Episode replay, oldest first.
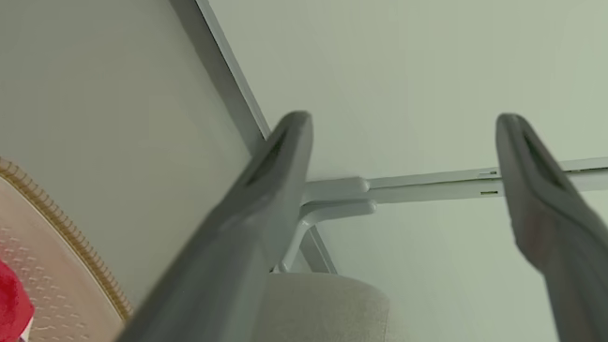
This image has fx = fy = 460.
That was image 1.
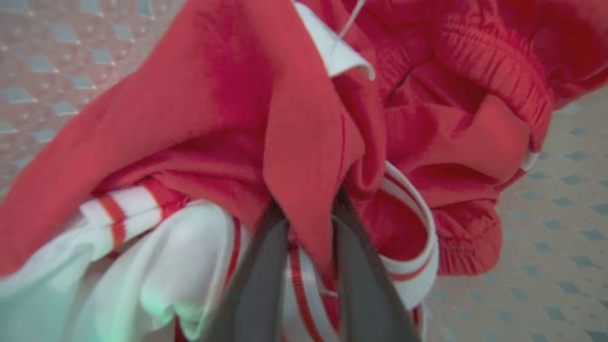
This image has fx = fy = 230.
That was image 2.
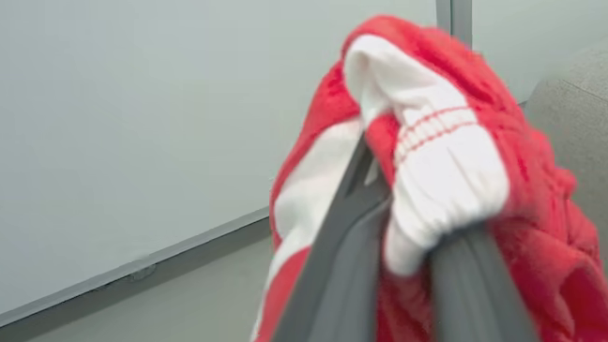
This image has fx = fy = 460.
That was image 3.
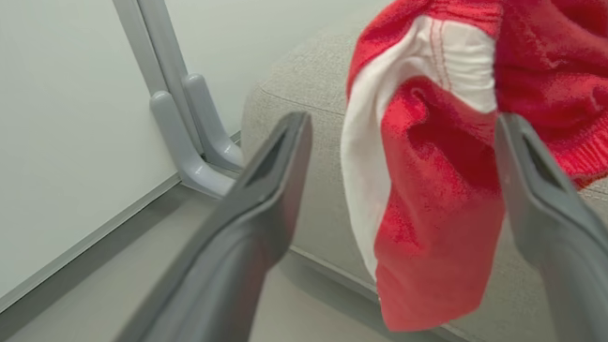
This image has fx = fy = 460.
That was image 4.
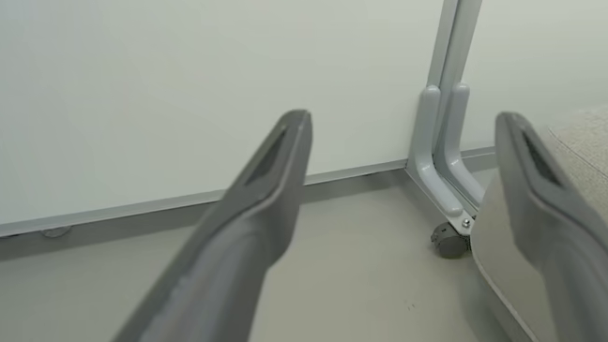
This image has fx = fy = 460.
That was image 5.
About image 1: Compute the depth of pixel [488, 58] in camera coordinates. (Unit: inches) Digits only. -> 27.3
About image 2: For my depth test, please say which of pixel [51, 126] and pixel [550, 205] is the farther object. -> pixel [51, 126]
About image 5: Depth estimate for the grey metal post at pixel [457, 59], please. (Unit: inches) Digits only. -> 30.4
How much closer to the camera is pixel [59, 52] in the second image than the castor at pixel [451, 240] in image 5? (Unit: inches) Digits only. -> 24.6
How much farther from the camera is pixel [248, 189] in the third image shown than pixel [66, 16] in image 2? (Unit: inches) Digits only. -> 26.3
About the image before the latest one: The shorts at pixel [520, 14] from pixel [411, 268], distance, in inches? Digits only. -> 3.3
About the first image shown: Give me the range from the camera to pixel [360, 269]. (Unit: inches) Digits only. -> 46.2
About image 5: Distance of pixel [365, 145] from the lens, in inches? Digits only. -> 32.3
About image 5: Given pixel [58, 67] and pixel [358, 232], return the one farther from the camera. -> pixel [358, 232]
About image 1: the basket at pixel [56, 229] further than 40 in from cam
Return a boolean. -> False
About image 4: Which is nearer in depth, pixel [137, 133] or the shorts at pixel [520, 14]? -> shorts at pixel [520, 14]
